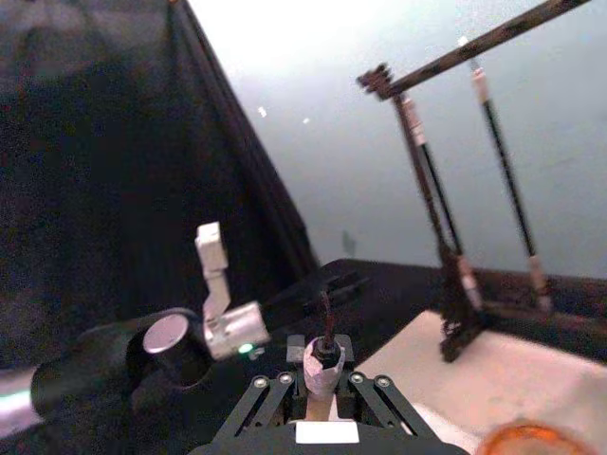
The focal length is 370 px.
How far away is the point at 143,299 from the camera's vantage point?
37.63 inches

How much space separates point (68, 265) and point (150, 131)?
0.394 metres

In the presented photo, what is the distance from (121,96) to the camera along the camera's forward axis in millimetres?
959

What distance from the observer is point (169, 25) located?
1.031 meters

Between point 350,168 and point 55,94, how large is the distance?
727mm

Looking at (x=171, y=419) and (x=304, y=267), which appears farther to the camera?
(x=304, y=267)

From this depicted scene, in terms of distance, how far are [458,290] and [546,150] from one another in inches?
8.44

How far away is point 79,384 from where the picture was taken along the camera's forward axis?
1.500 feet

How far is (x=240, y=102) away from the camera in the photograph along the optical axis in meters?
1.100

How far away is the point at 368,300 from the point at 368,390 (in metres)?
0.608

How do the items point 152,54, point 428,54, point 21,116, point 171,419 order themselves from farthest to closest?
point 152,54, point 21,116, point 171,419, point 428,54

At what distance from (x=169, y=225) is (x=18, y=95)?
44.6 centimetres

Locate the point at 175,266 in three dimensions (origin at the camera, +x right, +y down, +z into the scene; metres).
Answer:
(-0.335, 0.104, 0.998)

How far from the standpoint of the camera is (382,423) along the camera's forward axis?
0.373ft

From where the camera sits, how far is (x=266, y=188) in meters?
1.115

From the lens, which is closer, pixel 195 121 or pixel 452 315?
pixel 452 315

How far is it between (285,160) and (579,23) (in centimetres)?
73.6

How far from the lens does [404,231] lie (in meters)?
0.778

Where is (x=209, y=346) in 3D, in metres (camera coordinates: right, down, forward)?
(-0.118, 0.152, 0.475)

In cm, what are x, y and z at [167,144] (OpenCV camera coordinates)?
(-36.2, -22.6, 100.7)

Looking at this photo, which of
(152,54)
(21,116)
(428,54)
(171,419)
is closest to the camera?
(428,54)

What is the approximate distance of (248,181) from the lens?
110.9 centimetres
